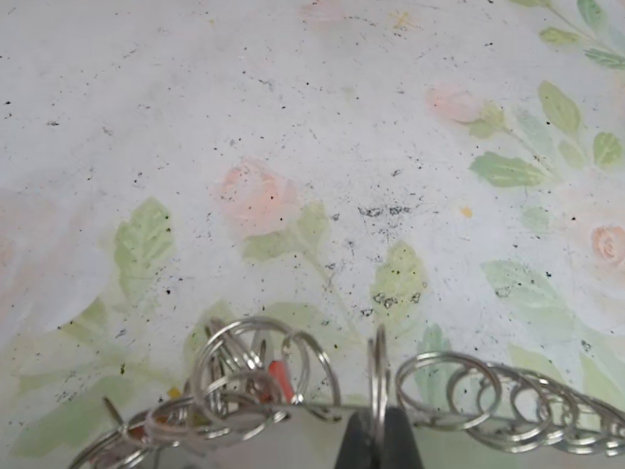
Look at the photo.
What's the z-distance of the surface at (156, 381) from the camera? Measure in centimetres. About 25.0 centimetres.
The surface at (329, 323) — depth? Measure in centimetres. Maybe 26.7 centimetres.
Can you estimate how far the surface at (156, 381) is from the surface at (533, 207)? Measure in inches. It's about 9.2 inches.
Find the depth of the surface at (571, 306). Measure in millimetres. I'd estimate 282 millimetres.
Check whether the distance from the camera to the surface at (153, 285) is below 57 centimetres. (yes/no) Yes.
